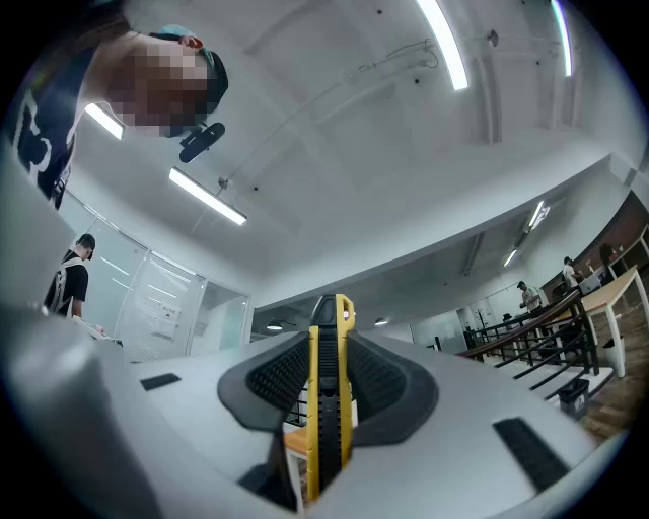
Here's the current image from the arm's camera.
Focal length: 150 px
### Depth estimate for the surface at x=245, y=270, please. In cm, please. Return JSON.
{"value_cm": 328.3}

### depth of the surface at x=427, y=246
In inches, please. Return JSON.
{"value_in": 64.4}

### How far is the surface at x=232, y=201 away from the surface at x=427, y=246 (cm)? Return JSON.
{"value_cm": 345.4}

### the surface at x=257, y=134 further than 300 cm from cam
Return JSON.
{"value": false}

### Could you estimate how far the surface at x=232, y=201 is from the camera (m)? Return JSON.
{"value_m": 2.740}

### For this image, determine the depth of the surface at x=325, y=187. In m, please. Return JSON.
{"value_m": 2.742}

